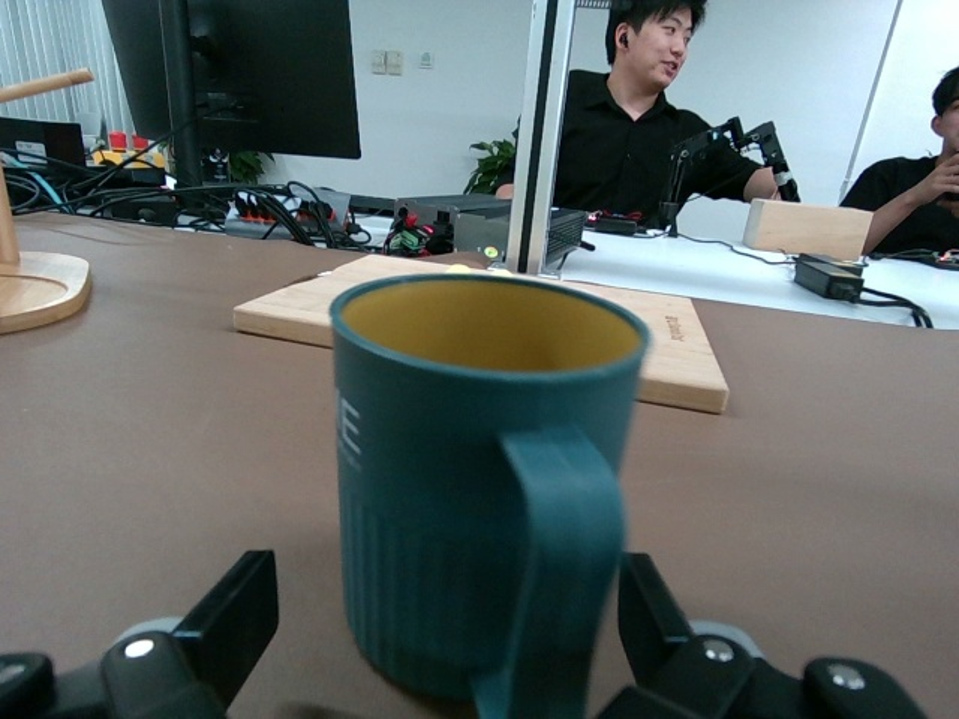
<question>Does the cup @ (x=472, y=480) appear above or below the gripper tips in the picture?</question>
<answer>above</answer>
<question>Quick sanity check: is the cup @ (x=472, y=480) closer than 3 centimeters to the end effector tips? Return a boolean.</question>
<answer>false</answer>
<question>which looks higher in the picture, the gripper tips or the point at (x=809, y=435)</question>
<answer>the point at (x=809, y=435)</answer>
